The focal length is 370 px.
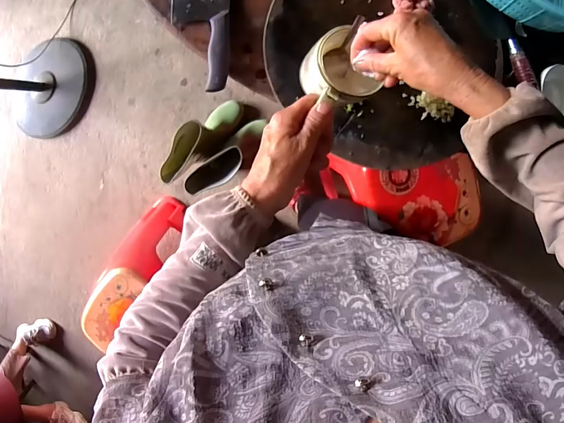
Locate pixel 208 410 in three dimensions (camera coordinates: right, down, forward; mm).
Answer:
(-46, 114, 192)

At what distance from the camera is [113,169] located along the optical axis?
1240 mm

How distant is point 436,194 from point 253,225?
2.054 ft

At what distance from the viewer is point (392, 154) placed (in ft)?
1.745

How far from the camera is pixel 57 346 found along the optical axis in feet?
4.359

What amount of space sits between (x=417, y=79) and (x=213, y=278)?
0.259 m

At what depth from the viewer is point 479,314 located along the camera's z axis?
7.87 inches

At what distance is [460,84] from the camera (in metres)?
0.276

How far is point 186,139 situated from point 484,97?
83.7 centimetres

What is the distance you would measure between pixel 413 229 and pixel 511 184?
54.4cm

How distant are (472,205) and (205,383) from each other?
82.1 cm

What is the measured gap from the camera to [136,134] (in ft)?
4.029

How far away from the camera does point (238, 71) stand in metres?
0.548

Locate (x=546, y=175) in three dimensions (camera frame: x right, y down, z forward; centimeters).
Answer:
(22.5, -3.9, 26.0)

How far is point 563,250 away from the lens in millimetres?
258

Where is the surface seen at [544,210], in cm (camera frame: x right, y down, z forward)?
(24.4, -0.9, 28.6)

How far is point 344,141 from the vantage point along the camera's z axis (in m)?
0.525
